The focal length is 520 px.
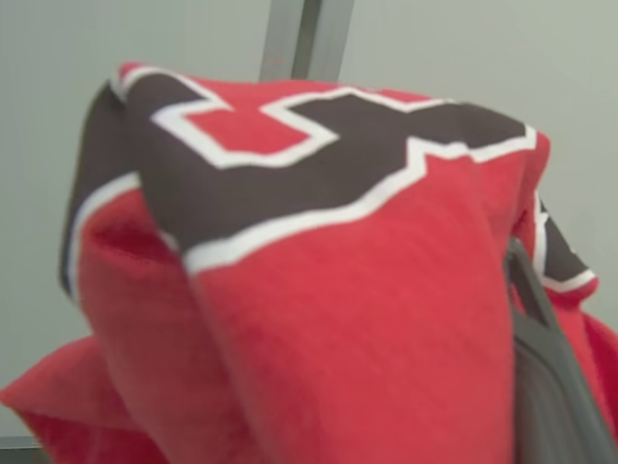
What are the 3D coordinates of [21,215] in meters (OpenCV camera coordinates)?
(-0.303, -0.020, 0.655)

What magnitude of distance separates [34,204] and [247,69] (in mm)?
272

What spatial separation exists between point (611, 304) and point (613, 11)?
528mm

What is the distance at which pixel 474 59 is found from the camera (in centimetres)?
63.1

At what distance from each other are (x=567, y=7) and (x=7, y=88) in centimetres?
64.1

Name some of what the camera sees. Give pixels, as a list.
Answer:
- red-and-white fabric jersey (349, 334)

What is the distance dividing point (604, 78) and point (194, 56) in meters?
0.541

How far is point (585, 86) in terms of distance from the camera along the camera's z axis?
66.3 cm

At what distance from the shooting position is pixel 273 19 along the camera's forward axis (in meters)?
0.591

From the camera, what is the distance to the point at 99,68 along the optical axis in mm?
594

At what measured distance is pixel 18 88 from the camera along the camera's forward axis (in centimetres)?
59.4

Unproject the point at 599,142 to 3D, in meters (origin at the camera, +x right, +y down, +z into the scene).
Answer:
(0.434, -0.136, 0.706)

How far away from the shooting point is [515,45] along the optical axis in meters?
0.627

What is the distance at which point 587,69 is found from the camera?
652 millimetres

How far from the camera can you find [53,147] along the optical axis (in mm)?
625
